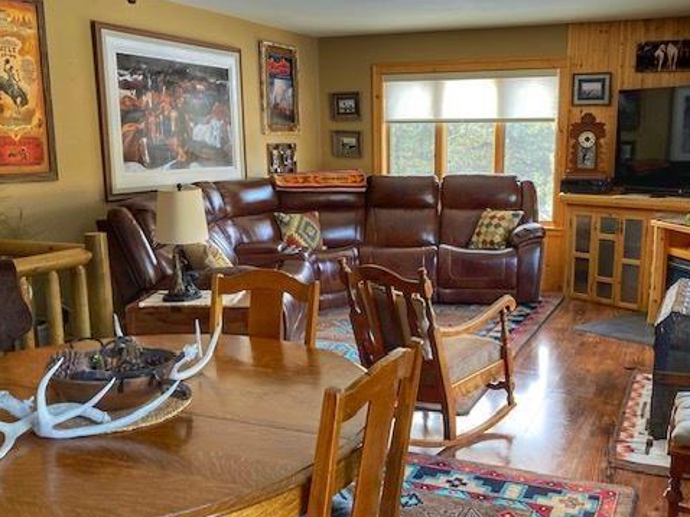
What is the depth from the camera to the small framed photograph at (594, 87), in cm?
657.0
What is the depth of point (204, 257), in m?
4.941
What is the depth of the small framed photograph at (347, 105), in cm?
755.9
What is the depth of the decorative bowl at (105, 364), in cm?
171.3
